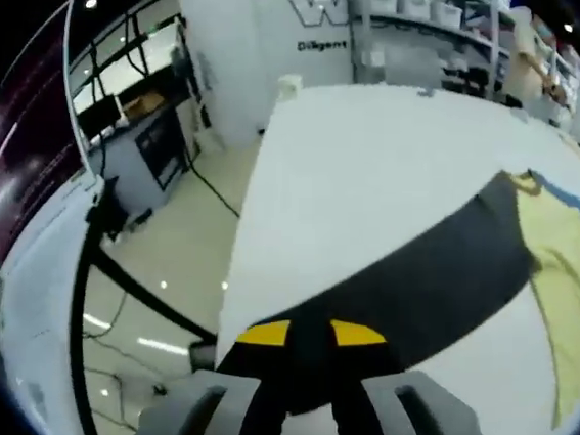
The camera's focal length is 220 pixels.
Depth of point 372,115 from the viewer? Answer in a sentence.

From the viewpoint of this photo, point 372,115 is 495 millimetres away.

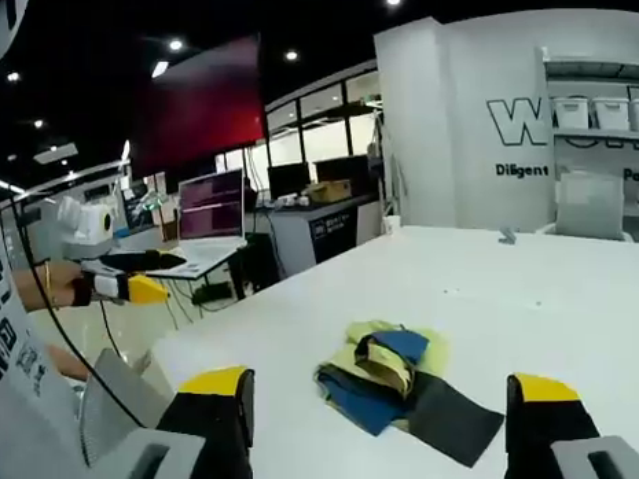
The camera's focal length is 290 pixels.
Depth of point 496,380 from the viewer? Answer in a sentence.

From the viewpoint of this photo, point 496,380 is 341 millimetres away.

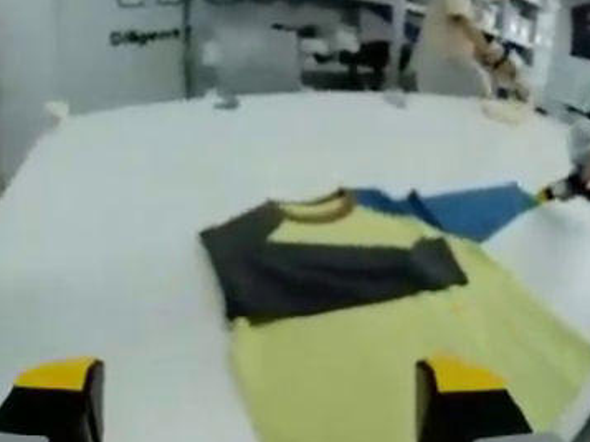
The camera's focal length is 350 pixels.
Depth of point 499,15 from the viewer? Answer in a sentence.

From the viewpoint of this photo, point 499,15 is 2738 millimetres away.

